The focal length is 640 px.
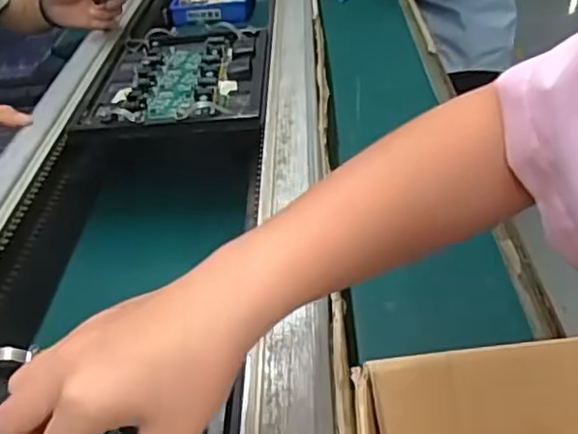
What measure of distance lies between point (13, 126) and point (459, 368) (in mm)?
531

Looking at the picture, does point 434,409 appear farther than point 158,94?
No

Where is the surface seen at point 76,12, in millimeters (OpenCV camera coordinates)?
(-285, -274, 838)

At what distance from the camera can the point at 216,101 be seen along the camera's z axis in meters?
0.655

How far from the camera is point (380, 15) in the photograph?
1.054 m

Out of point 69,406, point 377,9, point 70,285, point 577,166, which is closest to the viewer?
point 69,406

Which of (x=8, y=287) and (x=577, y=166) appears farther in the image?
(x=8, y=287)

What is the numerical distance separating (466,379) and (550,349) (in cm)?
3.6

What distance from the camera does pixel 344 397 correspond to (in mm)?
359

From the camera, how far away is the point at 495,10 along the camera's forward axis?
1175mm

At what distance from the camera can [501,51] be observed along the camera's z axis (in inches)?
46.81

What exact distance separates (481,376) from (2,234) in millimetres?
397

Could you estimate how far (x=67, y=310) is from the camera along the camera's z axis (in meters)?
0.655

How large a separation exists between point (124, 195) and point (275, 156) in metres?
0.225

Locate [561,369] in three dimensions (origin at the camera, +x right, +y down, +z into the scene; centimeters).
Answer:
(11.1, 6.3, 27.3)

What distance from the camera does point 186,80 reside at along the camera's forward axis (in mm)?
722

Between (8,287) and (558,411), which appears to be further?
(8,287)

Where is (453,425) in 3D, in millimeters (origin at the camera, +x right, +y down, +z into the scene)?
(69, 88, 276)

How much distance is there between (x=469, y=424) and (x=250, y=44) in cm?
58.5

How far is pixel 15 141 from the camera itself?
2.031 feet

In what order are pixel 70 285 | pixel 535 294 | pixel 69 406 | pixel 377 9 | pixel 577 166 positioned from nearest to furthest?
pixel 69 406 < pixel 577 166 < pixel 535 294 < pixel 70 285 < pixel 377 9

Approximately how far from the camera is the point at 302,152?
55.9 cm

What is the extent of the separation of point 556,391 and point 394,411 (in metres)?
0.066
